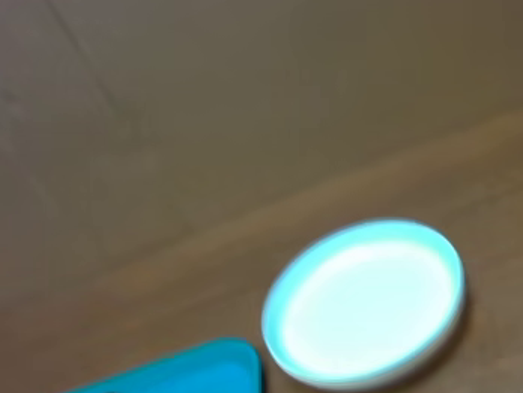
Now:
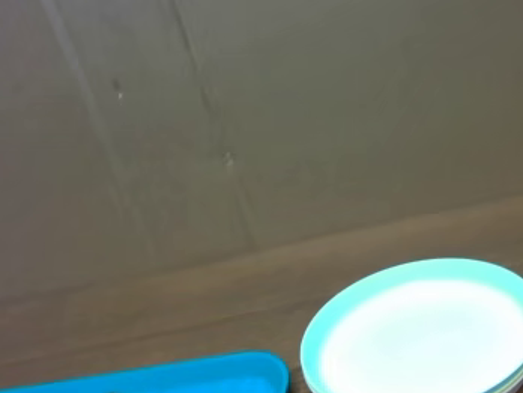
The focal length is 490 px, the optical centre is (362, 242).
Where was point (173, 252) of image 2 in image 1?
[113, 251]
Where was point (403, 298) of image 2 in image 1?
[343, 266]
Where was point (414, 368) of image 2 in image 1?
[363, 329]
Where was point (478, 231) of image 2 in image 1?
[399, 184]
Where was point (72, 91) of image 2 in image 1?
out of view
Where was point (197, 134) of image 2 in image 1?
[110, 135]
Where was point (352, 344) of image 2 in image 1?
[307, 316]
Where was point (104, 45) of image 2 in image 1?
out of view
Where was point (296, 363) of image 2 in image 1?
[262, 343]
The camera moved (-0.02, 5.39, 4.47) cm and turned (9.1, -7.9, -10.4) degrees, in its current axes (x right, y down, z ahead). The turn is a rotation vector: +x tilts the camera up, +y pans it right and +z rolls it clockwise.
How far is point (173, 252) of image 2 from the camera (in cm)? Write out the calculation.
In image 1: (113, 251)
Lens distortion: small
Without the rotation = (113, 251) rotated by (-9.1, 7.9, 10.4) degrees = (186, 289)
Shift in y = 289 - 252 = 37 px
Pixels from centre = 289 - 242 = 47 px
Depth = (focal length * move down - pixels from centre * move ahead) / shift = (490 * 5.39 - 47 * 4.47) / 37 = (2641.1 - 210.09) / 37 = 2431.01 / 37 = 65.7 cm
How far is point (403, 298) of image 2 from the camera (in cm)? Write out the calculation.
In image 1: (343, 266)
Lens distortion: small
Without the rotation = (343, 266) rotated by (-9.1, 7.9, 10.4) degrees = (399, 347)
Shift in y = 347 - 298 = 49 px
Pixels from centre = 347 - 242 = 105 px
Depth = (focal length * move down - pixels from centre * move ahead) / shift = (490 * 5.39 - 105 * 4.47) / 49 = (2641.1 - 469.35) / 49 = 2171.75 / 49 = 44.3 cm
